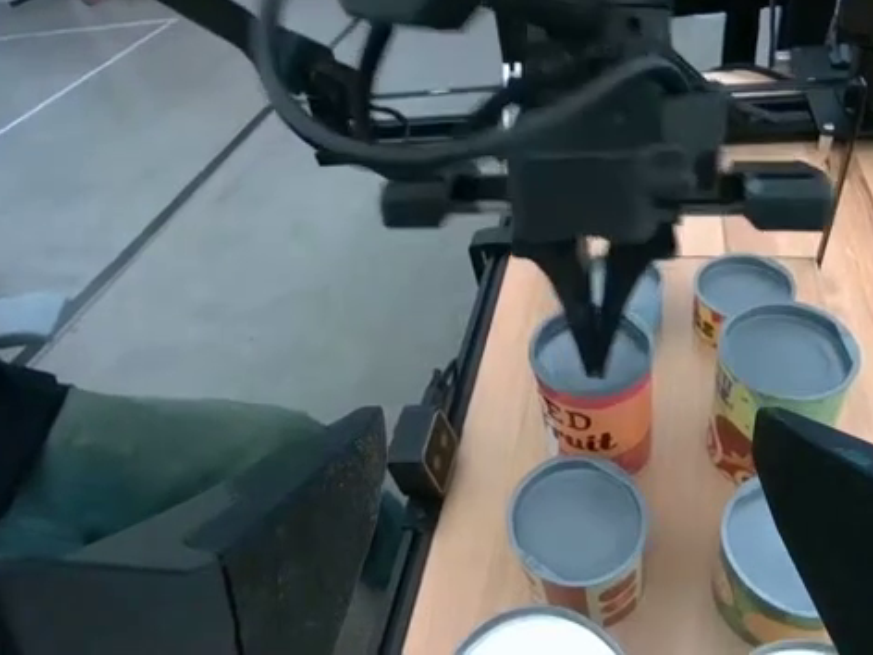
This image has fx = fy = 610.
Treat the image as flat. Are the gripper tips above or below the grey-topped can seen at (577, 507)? In the image, the gripper tips are above the grey-topped can seen at (577, 507).
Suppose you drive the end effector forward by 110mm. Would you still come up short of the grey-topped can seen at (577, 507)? Yes
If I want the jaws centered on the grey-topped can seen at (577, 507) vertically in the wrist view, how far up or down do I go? Should be 125mm down.
